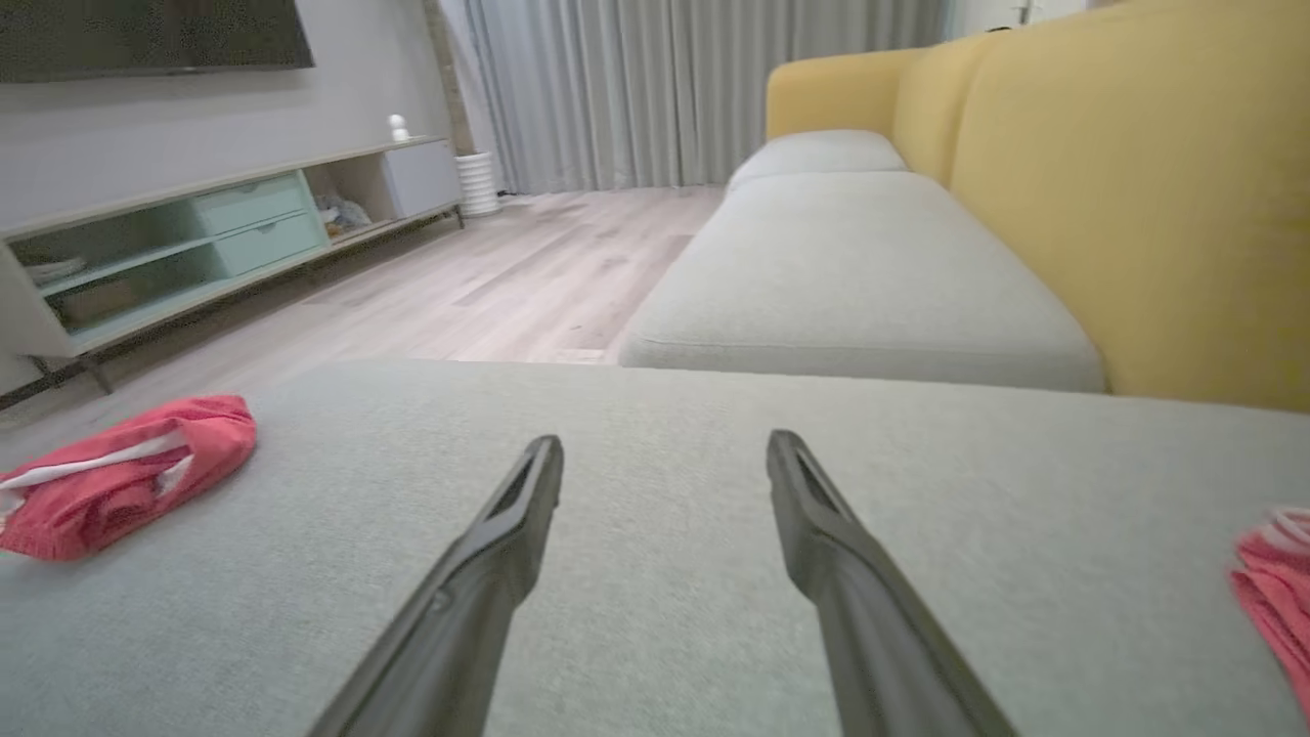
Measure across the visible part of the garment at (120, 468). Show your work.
Actual span ≈ 7.3 cm
Opposite edges: (104, 431), (145, 526)
Span in the image = √((145 − 104)² + (526 − 431)²) = 103 px
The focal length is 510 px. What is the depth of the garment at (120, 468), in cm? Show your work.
Depth = focal length × actual span ÷ span in the image = 510 × 7.3 ÷ 103 = 36.1 cm
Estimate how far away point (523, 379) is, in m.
0.491
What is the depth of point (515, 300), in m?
1.825
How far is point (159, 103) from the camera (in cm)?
176.0
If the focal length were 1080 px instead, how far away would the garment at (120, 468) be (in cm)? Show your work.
Depth = focal length × actual span ÷ span in the image = 1080 × 7.3 ÷ 103 = 76.5 cm
